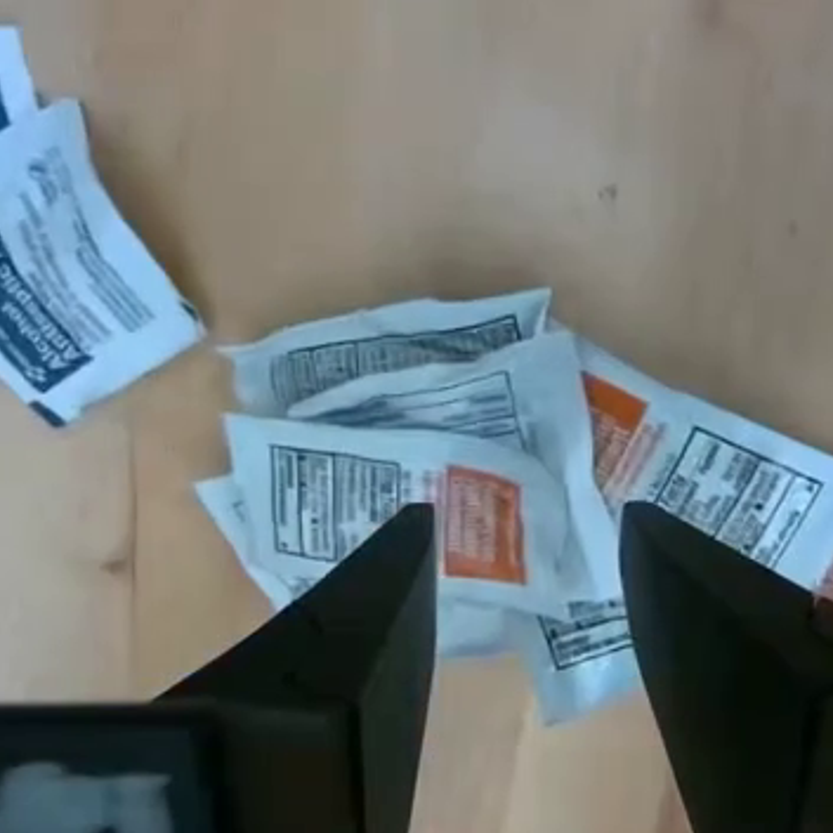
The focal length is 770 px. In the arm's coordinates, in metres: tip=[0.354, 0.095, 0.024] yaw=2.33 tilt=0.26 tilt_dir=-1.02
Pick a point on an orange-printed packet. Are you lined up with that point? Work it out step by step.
Orange-printed packet: pixel (326, 477)
Where the gripper would land: (572, 479)
Gap right in the image: about -0.046 m
Gap up in the image: about -0.003 m
Image right, in the arm's axes = (cos(yaw), sin(yaw)) = (cos(2.33), sin(2.33)) = (-0.688, 0.725)
Image up, in the arm's axes = (-sin(yaw), cos(yaw)) = (-0.725, -0.688)
Move = gap right * image right + gap up * image up = -0.046 * (-0.688, 0.725) + (-0.003) * (-0.725, -0.688) = (0.034, -0.031) m
New position = tip + move = (0.354, 0.095) + (0.034, -0.031) = (0.388, 0.064) m
Distance to move = sqrt(0.034^2 + (-0.031)^2) = 0.046 m
Lined up (within 0.02 m)? 0.046 >= 0.02, so no
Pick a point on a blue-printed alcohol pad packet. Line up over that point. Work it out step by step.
Blue-printed alcohol pad packet: pixel (29, 263)
Where the gripper would land: (572, 479)
Gap right in the image: about -0.101 m
Gap up in the image: about 0.036 m
Image right, in the arm's axes = (cos(yaw), sin(yaw)) = (cos(2.33), sin(2.33)) = (-0.688, 0.725)
Image up, in the arm's axes = (-sin(yaw), cos(yaw)) = (-0.725, -0.688)
Move = gap right * image right + gap up * image up = -0.101 * (-0.688, 0.725) + 0.036 * (-0.725, -0.688) = (0.043, -0.098) m
New position = tip + move = (0.354, 0.095) + (0.043, -0.098) = (0.397, -0.003) m
Distance to move = sqrt(0.043^2 + (-0.098)^2) = 0.107 m
Lined up before moving (within 0.02 m)? 0.107 >= 0.02, so no
